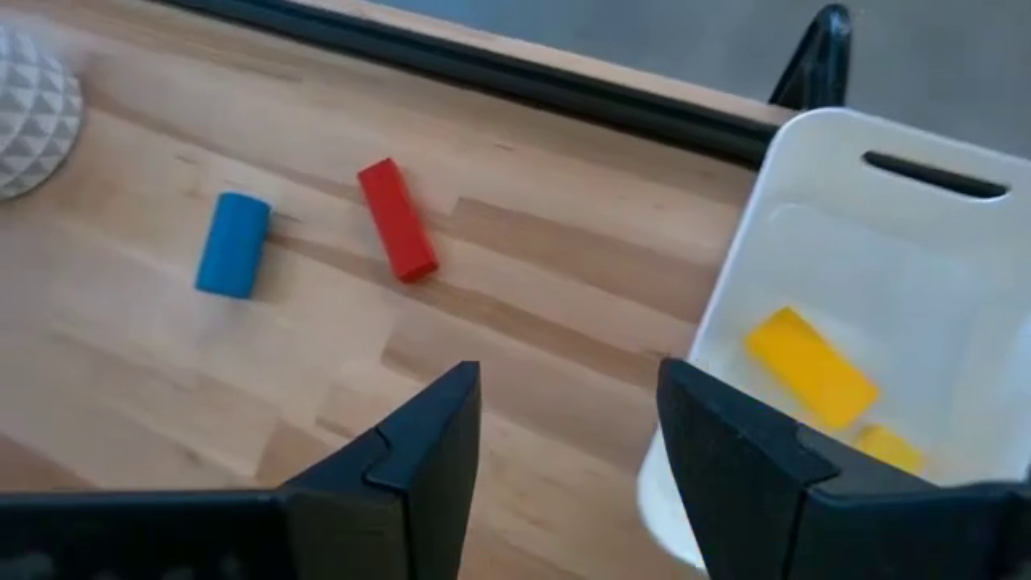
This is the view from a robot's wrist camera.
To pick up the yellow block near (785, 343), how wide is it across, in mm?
31 millimeters
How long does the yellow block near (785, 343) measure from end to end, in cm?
6.3 centimeters
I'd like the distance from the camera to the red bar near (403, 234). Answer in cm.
31.6 centimeters
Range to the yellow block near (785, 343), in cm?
27.1 centimeters
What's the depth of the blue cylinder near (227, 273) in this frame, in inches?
12.4 inches
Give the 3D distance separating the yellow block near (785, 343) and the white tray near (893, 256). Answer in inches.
3.2 inches
